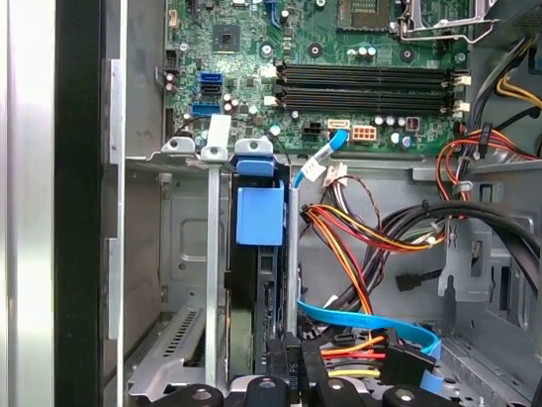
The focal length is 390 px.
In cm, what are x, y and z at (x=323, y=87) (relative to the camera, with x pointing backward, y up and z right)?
(-31.7, 9.4, 4.3)

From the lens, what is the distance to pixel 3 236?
338mm

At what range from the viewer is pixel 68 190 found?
0.163 meters

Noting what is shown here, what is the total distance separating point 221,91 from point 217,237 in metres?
0.168

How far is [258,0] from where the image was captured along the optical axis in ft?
1.043

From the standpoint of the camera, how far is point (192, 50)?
31.8cm

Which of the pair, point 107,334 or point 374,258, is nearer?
point 107,334

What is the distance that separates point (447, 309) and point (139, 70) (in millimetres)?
315

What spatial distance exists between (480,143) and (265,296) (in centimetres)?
20.2

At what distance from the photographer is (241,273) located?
0.186 m

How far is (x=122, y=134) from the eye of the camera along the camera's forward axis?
169 mm

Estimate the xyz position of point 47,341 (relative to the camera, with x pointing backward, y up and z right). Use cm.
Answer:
(-34.2, -12.2, -19.8)

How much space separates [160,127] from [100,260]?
0.175 meters

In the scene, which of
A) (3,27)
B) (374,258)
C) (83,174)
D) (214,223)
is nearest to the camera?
(83,174)

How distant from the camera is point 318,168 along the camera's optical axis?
269mm

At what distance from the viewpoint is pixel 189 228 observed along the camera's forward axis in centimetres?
33.8

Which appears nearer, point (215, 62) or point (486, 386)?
point (486, 386)
